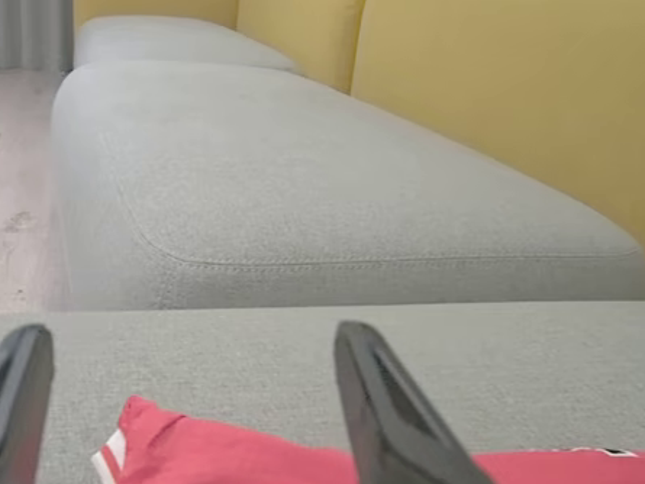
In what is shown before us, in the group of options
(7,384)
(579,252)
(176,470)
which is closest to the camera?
(7,384)

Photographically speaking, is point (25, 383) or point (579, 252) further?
point (579, 252)

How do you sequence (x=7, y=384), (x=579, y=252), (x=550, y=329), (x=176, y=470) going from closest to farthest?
(x=7, y=384), (x=176, y=470), (x=550, y=329), (x=579, y=252)

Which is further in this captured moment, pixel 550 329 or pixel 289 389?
pixel 550 329

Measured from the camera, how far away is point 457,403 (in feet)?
1.106

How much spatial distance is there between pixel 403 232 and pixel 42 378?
1.979ft

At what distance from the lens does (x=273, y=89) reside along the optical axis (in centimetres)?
122.2

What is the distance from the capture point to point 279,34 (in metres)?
2.197

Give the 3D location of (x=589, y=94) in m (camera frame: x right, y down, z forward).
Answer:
(0.326, -0.182, 0.965)

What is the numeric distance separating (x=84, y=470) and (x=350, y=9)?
161.0 centimetres

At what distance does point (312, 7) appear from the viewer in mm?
1936

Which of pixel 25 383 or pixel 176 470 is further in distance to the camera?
pixel 176 470

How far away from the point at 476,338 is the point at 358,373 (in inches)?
13.36

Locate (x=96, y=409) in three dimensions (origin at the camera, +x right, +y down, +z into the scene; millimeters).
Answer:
(-96, 72, 289)

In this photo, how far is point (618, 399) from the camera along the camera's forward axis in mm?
366

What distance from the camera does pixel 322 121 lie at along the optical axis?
997 millimetres

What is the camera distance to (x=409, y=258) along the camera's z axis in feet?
2.164

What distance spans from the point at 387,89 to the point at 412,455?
1.484 meters

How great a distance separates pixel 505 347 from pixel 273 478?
21.8 cm

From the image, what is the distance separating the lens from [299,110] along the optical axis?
1060 mm

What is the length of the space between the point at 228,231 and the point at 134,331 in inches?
10.17

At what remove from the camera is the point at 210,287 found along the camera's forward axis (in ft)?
1.922

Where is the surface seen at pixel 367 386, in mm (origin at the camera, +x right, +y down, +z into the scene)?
(6, 19, 93)
